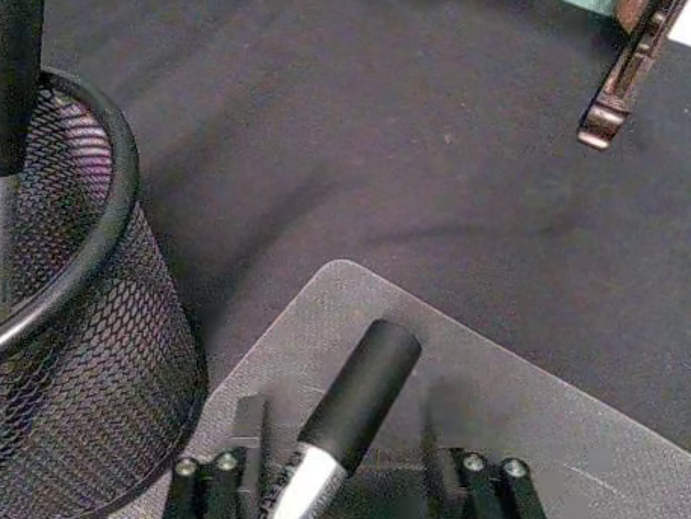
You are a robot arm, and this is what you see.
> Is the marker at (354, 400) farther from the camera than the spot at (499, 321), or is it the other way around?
the spot at (499, 321)
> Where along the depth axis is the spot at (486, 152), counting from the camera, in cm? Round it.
26 cm
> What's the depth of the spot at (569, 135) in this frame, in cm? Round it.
27 cm
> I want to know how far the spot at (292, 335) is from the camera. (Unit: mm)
207 mm
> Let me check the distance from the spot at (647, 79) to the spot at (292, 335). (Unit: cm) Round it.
22 cm
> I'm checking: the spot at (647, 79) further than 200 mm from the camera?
yes
